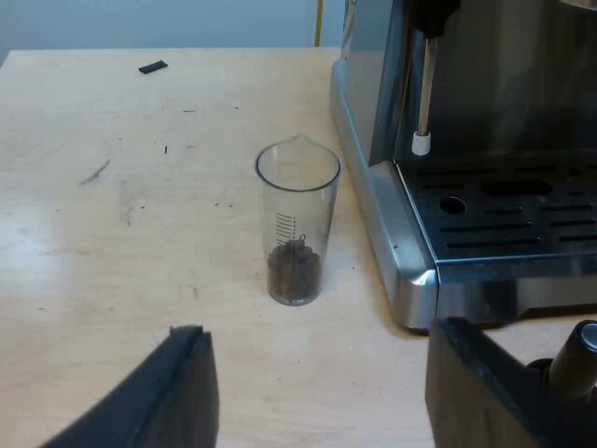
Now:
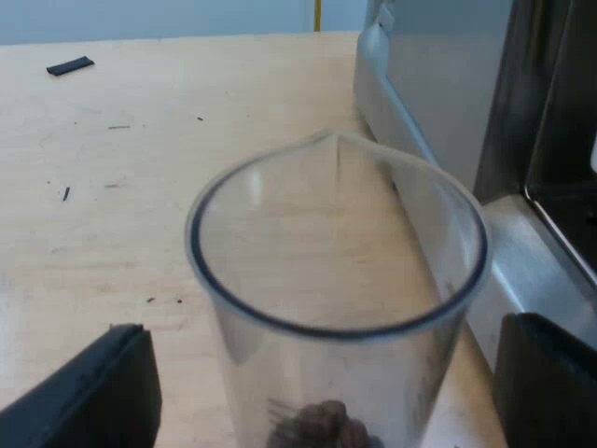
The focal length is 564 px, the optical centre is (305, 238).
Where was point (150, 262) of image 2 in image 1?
[214, 187]
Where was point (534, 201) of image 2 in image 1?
[396, 164]
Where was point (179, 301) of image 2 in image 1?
[230, 206]
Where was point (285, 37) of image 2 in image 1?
[291, 50]
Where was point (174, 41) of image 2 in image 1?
[218, 50]
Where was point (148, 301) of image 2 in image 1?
[215, 205]
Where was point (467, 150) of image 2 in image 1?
[368, 139]
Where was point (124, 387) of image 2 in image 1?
on the gripper
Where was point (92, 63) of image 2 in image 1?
[167, 65]
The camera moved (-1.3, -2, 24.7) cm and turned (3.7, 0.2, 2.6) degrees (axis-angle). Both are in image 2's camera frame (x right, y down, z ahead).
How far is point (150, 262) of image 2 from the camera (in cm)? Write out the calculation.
Same point in image 1: (214, 187)
Lens distortion: small
Without the rotation = (214, 187) rotated by (-3.7, -0.2, -2.6) degrees = (211, 228)
Parallax in x = 211 - 150 = 61 px
Pixels from centre = 211 - 305 = -94 px
Depth = (focal length · move right - pixels from centre · move ahead) / parallax = (564 · (-1.3) - (-94) · 24.7) / 61 = (-733.2 - (-2321.8)) / 61 = 1588.6 / 61 = 26.0 cm
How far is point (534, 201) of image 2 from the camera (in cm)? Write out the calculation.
Same point in image 1: (396, 164)
Lens distortion: small
Without the rotation = (396, 164) rotated by (-3.7, -0.2, -2.6) degrees = (391, 197)
Parallax in x = 391 - 534 = -143 px
Pixels from centre = 391 - 305 = 86 px
Depth = (focal length · move right - pixels from centre · move ahead) / parallax = (564 · (-1.3) - 86 · 24.7) / (-143) = (-733.2 - 2124.2) / (-143) = -2857.4 / (-143) = 20.0 cm
